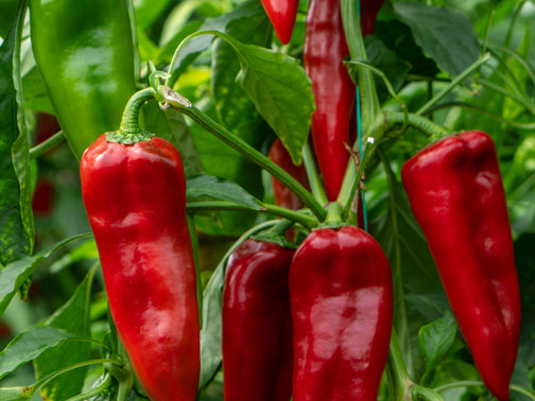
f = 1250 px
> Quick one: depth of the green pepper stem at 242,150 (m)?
0.640
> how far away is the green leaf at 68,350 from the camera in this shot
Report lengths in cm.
75.5
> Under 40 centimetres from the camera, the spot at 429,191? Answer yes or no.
No
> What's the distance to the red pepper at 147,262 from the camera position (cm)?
61.8
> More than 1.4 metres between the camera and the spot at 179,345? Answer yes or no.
No
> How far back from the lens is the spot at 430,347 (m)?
0.695
